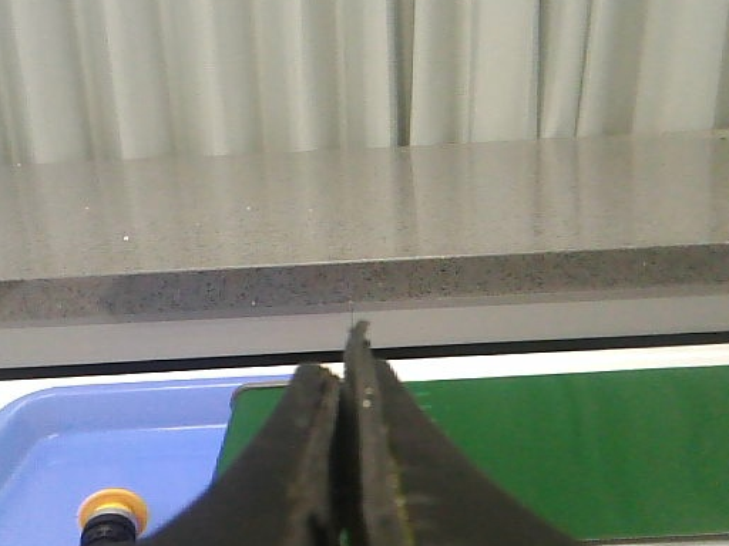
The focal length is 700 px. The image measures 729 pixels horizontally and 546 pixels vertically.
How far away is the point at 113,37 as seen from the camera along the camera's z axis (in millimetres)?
1097

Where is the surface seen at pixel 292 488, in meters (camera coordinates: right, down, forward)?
(-0.008, 0.024, 0.078)

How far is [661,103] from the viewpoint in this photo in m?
1.177

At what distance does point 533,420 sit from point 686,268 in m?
0.293

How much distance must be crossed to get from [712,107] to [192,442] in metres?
1.032

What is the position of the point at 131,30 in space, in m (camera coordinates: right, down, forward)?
(-0.372, -0.388, 1.095)

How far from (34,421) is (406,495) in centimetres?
52.1

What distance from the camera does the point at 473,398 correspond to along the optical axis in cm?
42.7

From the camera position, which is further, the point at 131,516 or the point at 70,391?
the point at 70,391

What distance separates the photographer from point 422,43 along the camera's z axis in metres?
1.136

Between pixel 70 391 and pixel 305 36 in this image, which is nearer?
pixel 70 391

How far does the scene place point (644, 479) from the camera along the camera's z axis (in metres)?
0.345

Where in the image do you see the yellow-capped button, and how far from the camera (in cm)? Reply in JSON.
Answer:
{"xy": [111, 515], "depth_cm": 39.0}

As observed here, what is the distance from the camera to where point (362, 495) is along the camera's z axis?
0.275 feet

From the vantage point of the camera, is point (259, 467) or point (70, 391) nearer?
point (259, 467)

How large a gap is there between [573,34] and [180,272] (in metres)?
0.824

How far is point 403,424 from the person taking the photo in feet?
0.305

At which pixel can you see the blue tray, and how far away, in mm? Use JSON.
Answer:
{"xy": [13, 440], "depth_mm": 501}

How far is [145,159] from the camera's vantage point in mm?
1170
